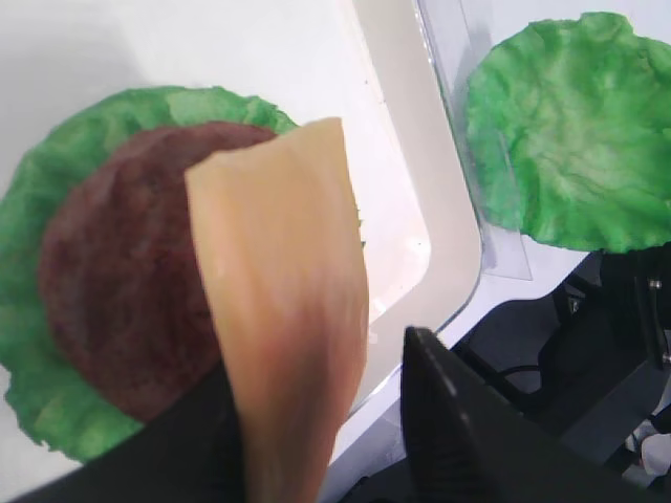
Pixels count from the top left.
By how much, and which way, is the patty off to the side of the gripper? Answer in a sentence.
=> Relative to the jaws, the side-to-side position of the patty is 53 mm left.
Give me the fingertip distance to the cheese. Answer in a sentence.
=> The Euclidean distance from the gripper fingertips to the cheese is 36 mm.
Along the approach axis only, how far from the fingertips to the patty? Answer in a sentence.
=> Only counting the approach direction, the patty is forward of the fingertip plane by 10 mm.
Up-down offset from the TCP line to the patty, per the wrist camera? Answer in a sentence.
=> Looking through the wrist camera, the vertical separation between the gripper's forward line and the patty is 10 mm up.
